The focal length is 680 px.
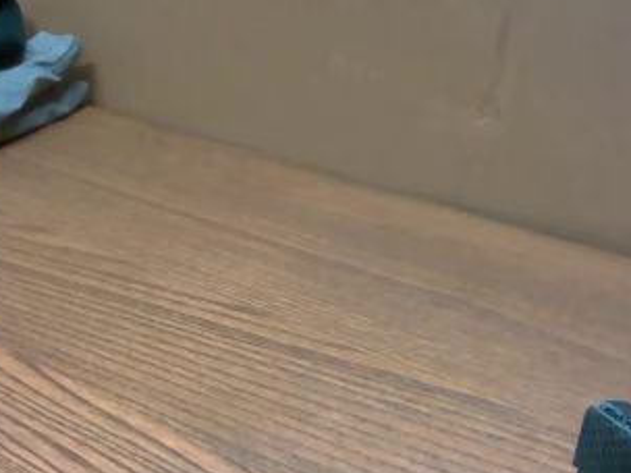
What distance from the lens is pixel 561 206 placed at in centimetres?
61.1

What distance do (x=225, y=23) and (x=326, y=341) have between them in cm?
36.1

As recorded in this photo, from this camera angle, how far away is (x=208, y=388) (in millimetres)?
384

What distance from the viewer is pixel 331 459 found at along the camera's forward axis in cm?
35.4

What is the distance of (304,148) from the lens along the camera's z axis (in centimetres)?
68.2

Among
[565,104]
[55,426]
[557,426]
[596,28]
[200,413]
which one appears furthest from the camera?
[565,104]

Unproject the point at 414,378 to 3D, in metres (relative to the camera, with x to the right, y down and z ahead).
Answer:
(0.058, 0.085, 0.419)

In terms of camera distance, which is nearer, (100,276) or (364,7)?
(100,276)

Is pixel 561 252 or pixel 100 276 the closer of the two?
pixel 100 276

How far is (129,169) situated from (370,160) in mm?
232

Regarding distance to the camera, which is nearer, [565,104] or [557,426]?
[557,426]

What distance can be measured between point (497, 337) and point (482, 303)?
3.8cm

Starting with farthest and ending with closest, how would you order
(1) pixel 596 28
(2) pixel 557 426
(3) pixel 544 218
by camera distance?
(3) pixel 544 218
(1) pixel 596 28
(2) pixel 557 426

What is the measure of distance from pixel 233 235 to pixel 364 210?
0.13 metres

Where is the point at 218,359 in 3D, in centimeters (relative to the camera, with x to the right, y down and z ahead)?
(-5.8, 7.4, 40.7)

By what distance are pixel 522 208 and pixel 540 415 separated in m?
0.26

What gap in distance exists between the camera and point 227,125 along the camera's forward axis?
707 mm

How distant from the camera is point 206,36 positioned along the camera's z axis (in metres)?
0.66

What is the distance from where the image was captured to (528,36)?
21.67 inches

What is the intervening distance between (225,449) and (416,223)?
0.32m

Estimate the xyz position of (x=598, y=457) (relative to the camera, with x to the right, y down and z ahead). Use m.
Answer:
(0.038, 0.030, 0.096)

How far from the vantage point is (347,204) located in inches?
24.62

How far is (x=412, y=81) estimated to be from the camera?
0.60 meters
